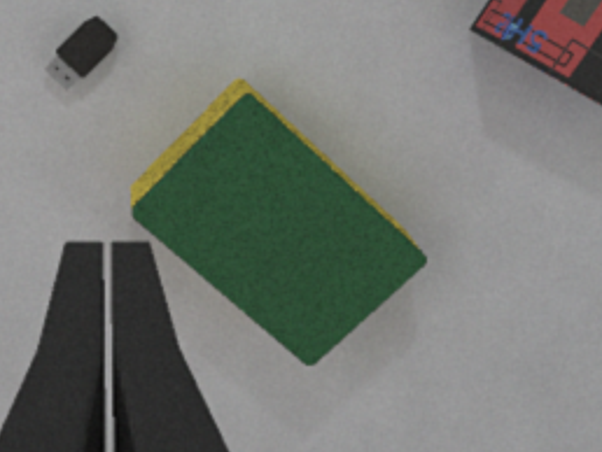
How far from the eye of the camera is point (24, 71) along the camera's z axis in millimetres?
406

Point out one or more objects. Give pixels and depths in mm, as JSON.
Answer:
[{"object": "box", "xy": [586, 38], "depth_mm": 414}, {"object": "plug", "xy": [82, 52], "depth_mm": 399}, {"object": "sponge", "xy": [274, 224], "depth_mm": 421}]

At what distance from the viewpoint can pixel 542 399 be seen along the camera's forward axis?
522 millimetres

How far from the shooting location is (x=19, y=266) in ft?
1.45

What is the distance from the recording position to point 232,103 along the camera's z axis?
0.40 metres

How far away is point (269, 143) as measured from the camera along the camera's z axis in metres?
0.41
